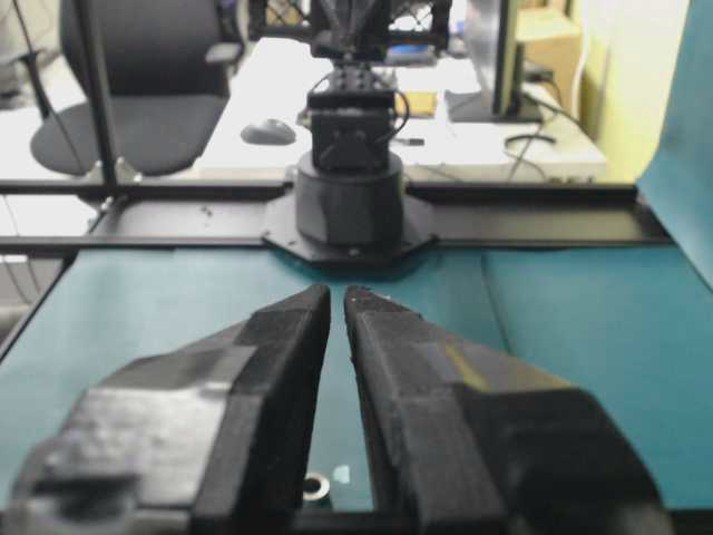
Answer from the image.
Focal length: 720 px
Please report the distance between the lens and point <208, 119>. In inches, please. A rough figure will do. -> 68 in.
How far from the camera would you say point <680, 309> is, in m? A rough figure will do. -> 0.58 m.
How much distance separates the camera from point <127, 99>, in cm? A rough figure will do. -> 184 cm.
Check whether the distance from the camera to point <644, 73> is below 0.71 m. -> No.
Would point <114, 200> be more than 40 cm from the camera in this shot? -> Yes.
